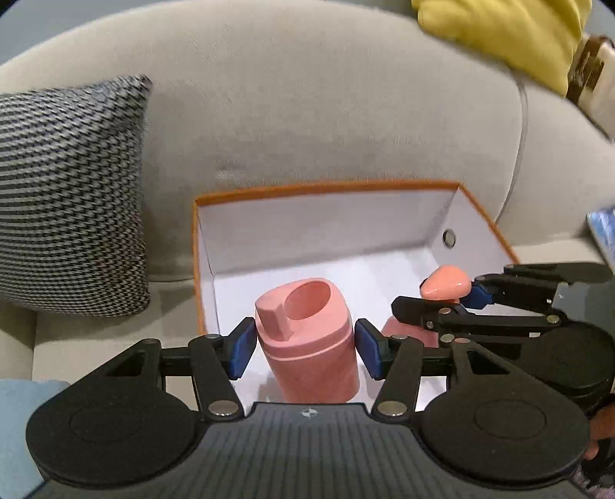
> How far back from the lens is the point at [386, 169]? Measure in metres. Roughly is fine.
0.32 metres
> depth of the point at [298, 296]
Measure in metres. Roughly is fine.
0.14 metres
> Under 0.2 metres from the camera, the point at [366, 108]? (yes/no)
no
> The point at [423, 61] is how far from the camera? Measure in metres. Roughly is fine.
0.27 metres
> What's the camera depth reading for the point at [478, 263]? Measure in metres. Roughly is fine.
0.29 metres
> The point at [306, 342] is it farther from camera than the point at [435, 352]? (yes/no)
yes
